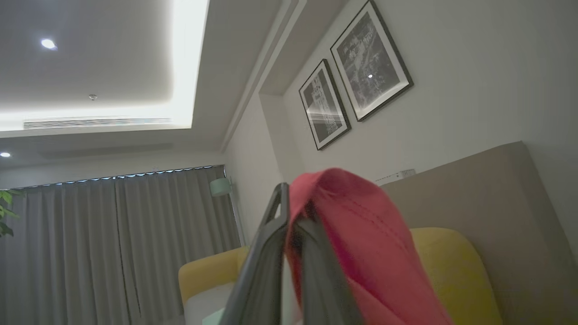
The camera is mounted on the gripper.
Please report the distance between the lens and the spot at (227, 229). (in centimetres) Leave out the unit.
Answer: 347.9
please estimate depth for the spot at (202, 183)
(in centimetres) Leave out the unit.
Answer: 354.2
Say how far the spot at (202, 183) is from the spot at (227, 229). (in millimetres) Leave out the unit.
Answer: 841
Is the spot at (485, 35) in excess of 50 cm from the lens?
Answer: yes
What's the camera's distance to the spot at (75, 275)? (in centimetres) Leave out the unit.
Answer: 249.6
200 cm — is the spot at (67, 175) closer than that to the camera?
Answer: no
